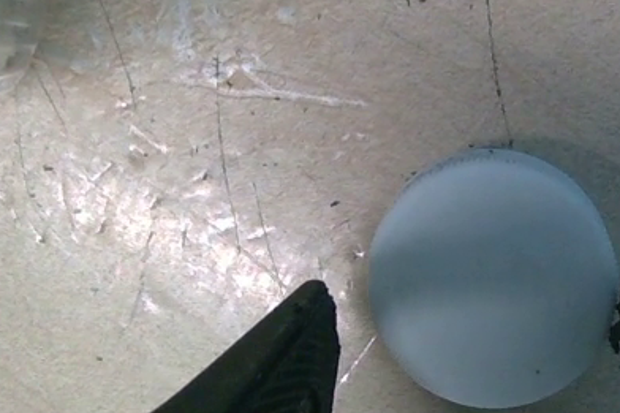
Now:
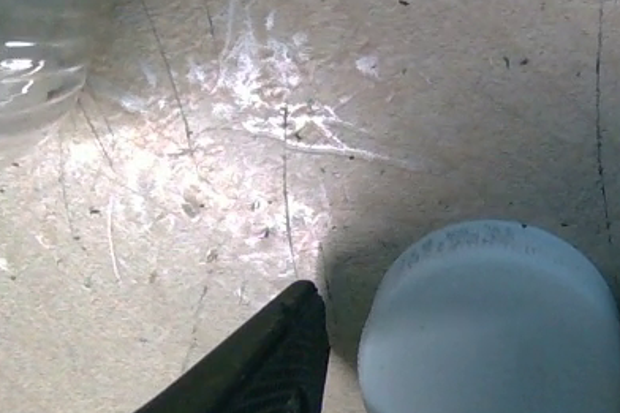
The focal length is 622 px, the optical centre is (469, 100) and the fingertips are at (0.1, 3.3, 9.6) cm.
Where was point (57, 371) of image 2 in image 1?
[15, 327]
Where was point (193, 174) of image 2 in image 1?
[137, 126]
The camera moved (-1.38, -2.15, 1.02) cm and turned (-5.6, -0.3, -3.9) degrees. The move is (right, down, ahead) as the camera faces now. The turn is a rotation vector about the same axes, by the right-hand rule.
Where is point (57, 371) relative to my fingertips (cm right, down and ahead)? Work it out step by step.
In image 1: (15, 327)
Lens distortion: small
Without the rotation = (15, 327) rotated by (5.6, 0.3, 3.9) degrees = (20, 230)
Disparity in y = 230 - 371 = -141 px
Pixels from centre = 230 - 100 = 130 px
Depth = (focal length × move down - pixels from centre × move ahead) / disparity = (622 × (-2.15) - 130 × 1.02) / (-141) = (-1337.3 - 132.6) / (-141) = -1469.9 / (-141) = 10.4 cm
Right of the camera = (x - centre x) × depth / focal length = (57 - 469) × 10.4 / 622 = -6.9 cm
Down from the camera = (y - centre y) × depth / focal length = (371 - 100) × 10.4 / 622 = 4.5 cm
Offset = (right, down, depth) - fingertips = (-6.9, 4.5, 10.4) - (0.1, 3.3, 9.6) = (-7.0, 1.2, 0.8) cm
Would closing now pinch that exact spot? no
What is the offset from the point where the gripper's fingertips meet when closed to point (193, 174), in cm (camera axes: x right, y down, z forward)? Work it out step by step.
In image 1: (137, 126)
Lens distortion: small
Without the rotation = (137, 126) rotated by (5.6, 0.3, 3.9) degrees = (141, 43)
Disparity in y = 43 - 174 = -131 px
Pixels from centre = 43 - 100 = -57 px
Depth = (focal length × move down - pixels from centre × move ahead) / disparity = (622 × (-2.15) - (-57) × 1.02) / (-131) = (-1337.3 - (-58.14)) / (-131) = -1279.16 / (-131) = 9.8 cm
Right of the camera = (x - centre x) × depth / focal length = (193 - 469) × 9.8 / 622 = -4.3 cm
Down from the camera = (y - centre y) × depth / focal length = (174 - 100) × 9.8 / 622 = 1.2 cm
Offset = (right, down, depth) - fingertips = (-4.3, 1.2, 9.8) - (0.1, 3.3, 9.6) = (-4.4, -2.1, 0.2) cm
Would closing now pinch that exact spot? no
